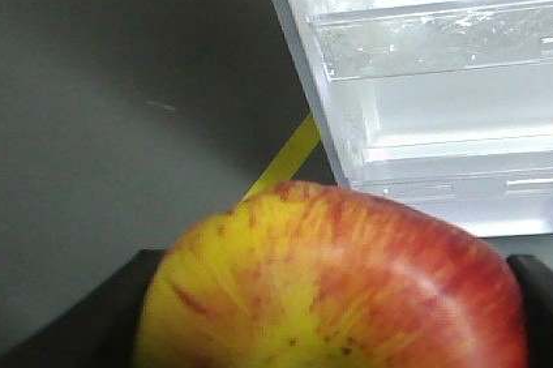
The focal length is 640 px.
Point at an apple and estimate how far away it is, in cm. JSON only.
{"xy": [329, 329], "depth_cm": 9.5}
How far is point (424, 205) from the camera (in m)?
0.945
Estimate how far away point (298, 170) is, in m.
1.248
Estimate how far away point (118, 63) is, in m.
1.434
